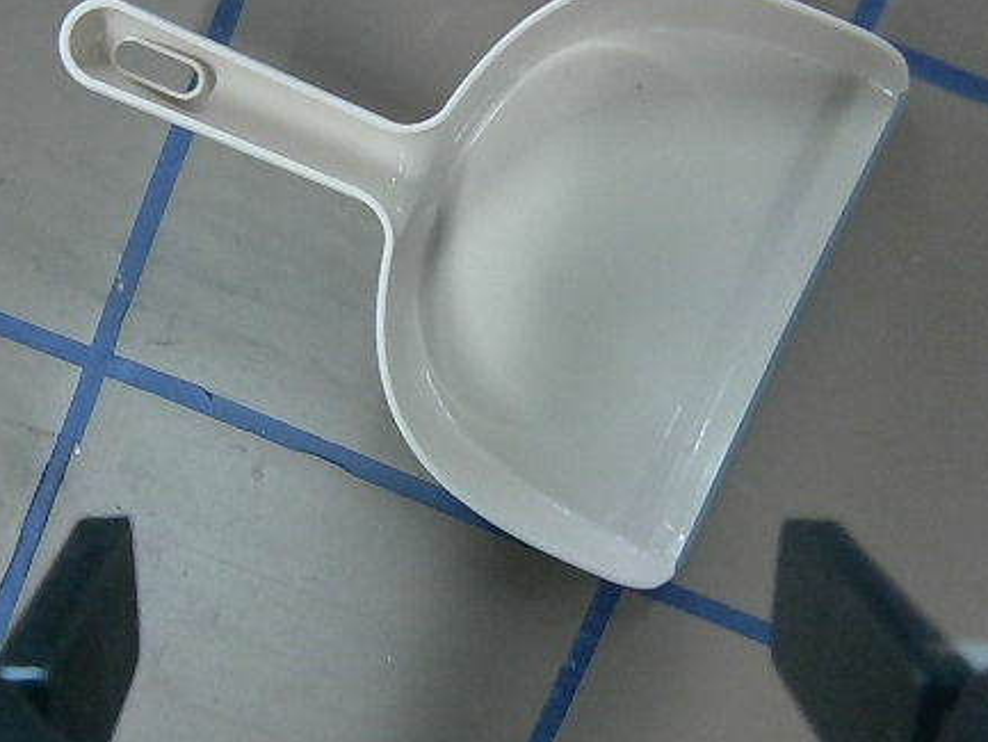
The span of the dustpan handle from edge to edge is 3.5 cm.
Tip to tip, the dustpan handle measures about 16.0 cm.
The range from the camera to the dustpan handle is 44.5 cm.
